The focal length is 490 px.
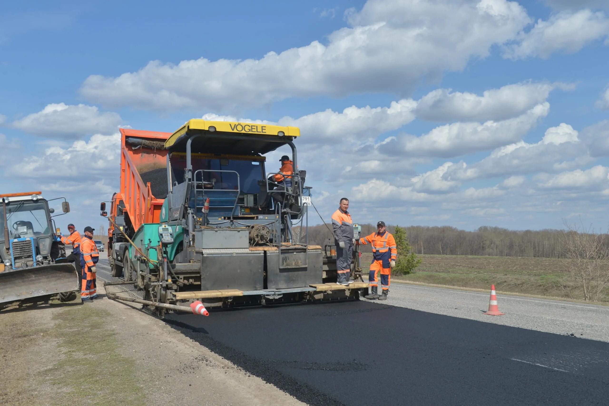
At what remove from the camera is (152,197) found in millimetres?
9531

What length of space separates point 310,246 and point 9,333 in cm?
433

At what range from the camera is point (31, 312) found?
8.52 metres

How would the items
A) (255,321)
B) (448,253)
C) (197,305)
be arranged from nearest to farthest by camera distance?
(197,305)
(255,321)
(448,253)

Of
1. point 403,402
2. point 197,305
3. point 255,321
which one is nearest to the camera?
point 403,402

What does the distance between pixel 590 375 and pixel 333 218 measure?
15.1ft

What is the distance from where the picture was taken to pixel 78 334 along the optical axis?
21.0 ft

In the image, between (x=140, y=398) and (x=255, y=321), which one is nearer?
(x=140, y=398)

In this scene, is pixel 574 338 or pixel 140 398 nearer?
pixel 140 398

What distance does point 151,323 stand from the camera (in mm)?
6852

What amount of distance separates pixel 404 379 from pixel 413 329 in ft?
6.68

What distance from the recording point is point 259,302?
7.61 metres

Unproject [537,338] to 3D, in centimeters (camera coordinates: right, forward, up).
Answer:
(270, 570, -157)

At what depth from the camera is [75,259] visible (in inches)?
398

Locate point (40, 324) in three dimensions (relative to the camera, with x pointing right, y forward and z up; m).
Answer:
(-3.91, 7.28, -1.79)

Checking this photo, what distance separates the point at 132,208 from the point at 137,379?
23.2 ft

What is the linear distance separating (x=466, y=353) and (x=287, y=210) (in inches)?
156

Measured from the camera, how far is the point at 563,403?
3.55 metres

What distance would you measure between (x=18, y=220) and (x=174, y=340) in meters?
6.26

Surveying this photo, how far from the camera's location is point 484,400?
364 centimetres

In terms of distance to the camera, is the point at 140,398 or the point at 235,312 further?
the point at 235,312

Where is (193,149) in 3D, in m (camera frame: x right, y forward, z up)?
(-1.87, 8.33, 0.91)

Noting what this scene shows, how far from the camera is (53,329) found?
6.83 metres
